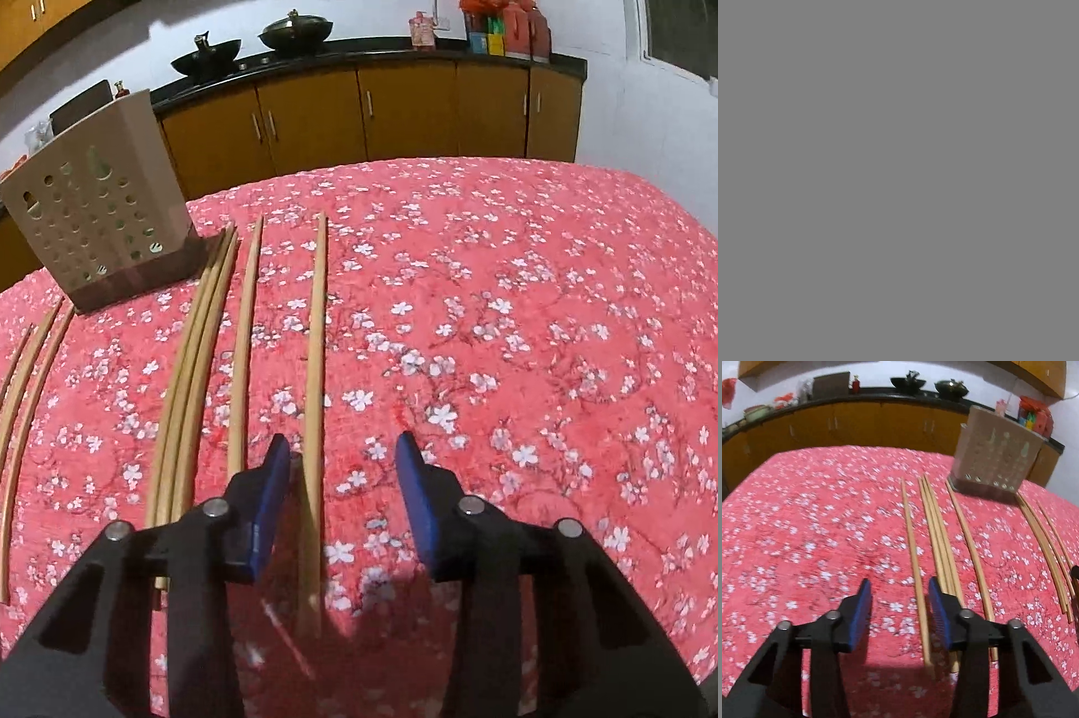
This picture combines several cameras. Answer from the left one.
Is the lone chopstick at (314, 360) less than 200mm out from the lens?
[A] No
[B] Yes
[B] Yes
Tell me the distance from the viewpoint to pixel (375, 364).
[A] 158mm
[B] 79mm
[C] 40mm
[A] 158mm
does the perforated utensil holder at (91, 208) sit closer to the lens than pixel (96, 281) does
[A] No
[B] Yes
[B] Yes
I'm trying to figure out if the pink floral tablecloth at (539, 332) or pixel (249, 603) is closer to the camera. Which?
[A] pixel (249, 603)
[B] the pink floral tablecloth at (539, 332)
[A] pixel (249, 603)
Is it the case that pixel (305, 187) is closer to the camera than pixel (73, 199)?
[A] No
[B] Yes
[A] No
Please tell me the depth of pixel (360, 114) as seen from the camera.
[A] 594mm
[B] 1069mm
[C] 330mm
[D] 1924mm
[B] 1069mm
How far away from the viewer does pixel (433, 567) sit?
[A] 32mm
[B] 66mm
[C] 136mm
[B] 66mm
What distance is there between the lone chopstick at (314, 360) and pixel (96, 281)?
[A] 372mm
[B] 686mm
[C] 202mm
[C] 202mm
